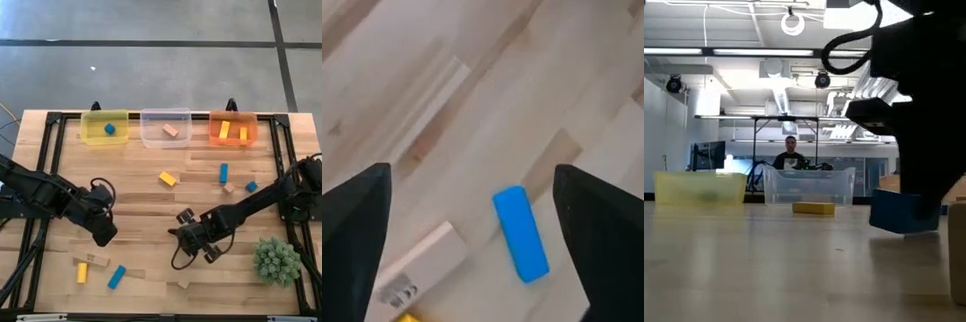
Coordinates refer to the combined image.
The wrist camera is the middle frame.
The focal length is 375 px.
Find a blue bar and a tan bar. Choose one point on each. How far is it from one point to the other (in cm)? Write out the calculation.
Blue bar: at (519, 235), depth ≈ 30.5 cm
Tan bar: at (419, 260), depth ≈ 28.6 cm
Offset across the image ≈ 8.2 cm
Depth offset = 30.5 - 28.6 = 1.9 cm
Distance = √(offset across the image² + depth offset²) = √(8.2² + 1.9²) = 8.4 cm
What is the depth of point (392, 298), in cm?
27.9
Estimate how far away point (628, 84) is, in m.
0.34
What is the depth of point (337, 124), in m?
0.27
